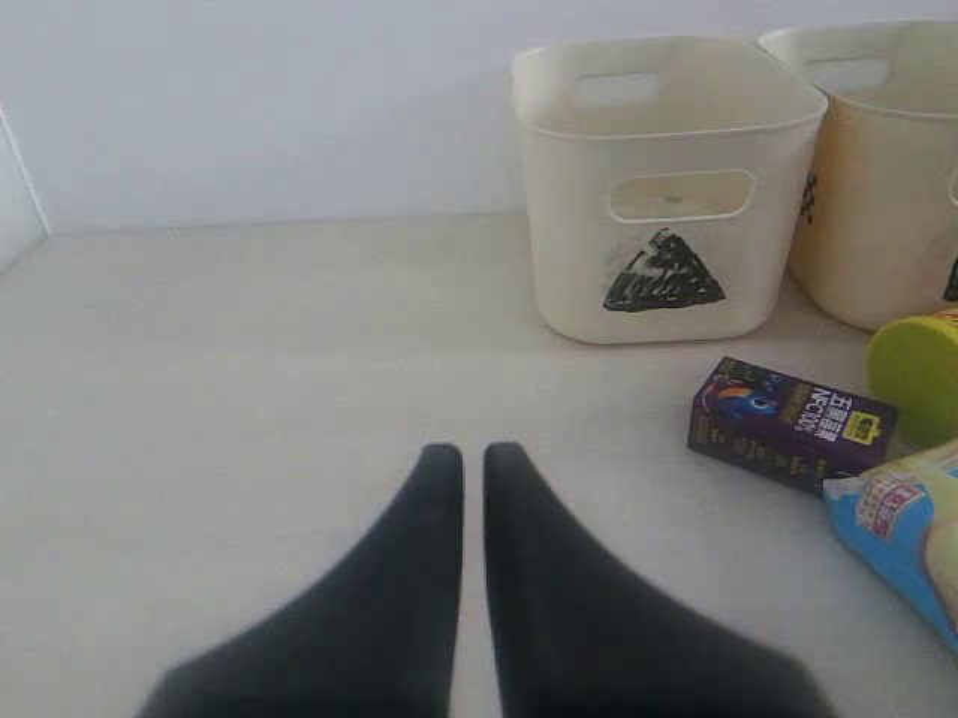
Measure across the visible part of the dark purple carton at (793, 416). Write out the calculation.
Physical span ≈ 5.5 cm
Edges: (775, 479), (804, 380)
Span in the image = √((804 - 775)² + (479 - 380)²) = 103 px
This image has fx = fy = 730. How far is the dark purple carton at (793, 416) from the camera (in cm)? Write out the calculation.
Distance from the camera = focal length × physical span / span in the image = 730 × 5.5 / 103 = 39.0 cm
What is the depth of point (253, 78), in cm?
64.3
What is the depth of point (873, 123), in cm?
41.8
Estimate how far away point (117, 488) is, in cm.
40.9
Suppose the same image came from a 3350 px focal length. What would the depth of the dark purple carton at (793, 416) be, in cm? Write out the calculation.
Distance from the camera = focal length × physical span / span in the image = 3350 × 5.5 / 103 = 178.9 cm
